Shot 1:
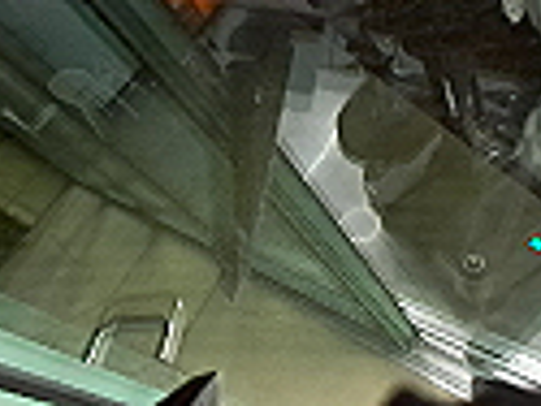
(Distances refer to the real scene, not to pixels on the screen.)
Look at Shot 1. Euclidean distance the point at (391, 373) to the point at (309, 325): 1 foot
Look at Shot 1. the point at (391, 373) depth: 4 feet
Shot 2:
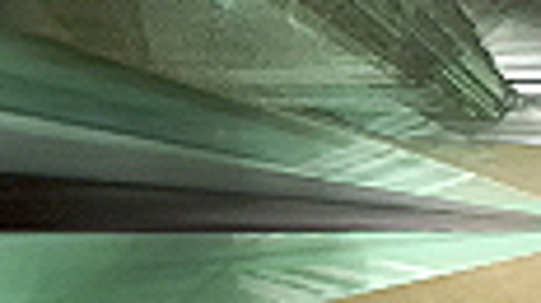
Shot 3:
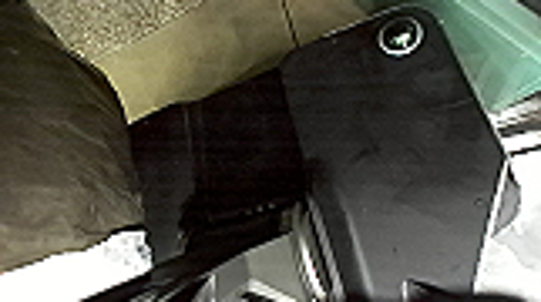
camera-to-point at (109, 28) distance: 3 feet
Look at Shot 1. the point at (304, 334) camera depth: 5 feet
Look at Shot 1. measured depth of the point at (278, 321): 5 feet
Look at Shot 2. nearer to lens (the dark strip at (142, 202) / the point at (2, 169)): the point at (2, 169)
